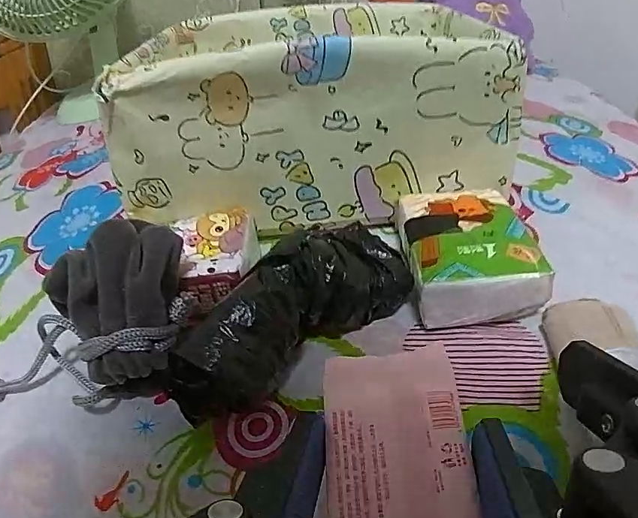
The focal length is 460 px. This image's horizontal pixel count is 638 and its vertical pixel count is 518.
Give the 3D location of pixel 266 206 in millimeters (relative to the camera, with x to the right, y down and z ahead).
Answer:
(-25, -25, 218)

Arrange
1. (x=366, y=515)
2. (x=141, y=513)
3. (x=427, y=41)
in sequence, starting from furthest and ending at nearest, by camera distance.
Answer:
(x=427, y=41), (x=141, y=513), (x=366, y=515)

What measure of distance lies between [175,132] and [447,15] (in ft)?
0.633

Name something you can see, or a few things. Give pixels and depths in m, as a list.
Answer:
- green tissue pack [473,256]: 0.169 m
- striped cloth [480,361]: 0.161 m
- grey drawstring pouch [115,301]: 0.150 m
- flat pink packet [416,504]: 0.096 m
- crumpled black plastic bag [299,316]: 0.155 m

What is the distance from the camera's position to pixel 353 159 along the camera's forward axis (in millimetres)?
207

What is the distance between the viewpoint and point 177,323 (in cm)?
16.4

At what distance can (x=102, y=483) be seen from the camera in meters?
0.134

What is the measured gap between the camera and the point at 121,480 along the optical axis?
13.6 centimetres

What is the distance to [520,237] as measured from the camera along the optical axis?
175mm

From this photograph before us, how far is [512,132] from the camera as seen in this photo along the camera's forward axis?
202mm

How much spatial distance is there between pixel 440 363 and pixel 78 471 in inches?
5.22

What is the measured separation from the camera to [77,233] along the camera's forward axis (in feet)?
0.870

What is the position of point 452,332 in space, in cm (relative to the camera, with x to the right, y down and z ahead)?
(5.2, 2.8, 17.3)

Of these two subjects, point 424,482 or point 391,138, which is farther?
point 391,138

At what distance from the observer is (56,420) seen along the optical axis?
0.514 ft

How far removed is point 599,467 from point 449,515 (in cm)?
4.8

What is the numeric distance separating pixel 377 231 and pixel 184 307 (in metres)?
0.106
